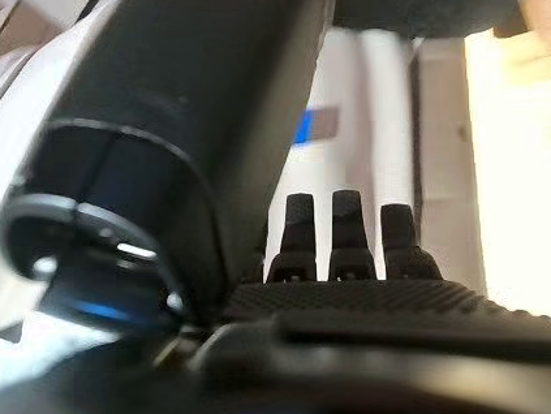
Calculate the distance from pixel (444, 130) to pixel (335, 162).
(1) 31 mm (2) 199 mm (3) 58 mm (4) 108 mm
2

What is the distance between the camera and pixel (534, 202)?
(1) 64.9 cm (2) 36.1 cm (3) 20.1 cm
1

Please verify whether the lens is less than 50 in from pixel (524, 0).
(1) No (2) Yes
2

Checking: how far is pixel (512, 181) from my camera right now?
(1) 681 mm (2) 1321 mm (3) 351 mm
1

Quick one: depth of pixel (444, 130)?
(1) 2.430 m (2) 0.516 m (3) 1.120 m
2

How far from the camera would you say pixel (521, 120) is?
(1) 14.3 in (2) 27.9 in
2

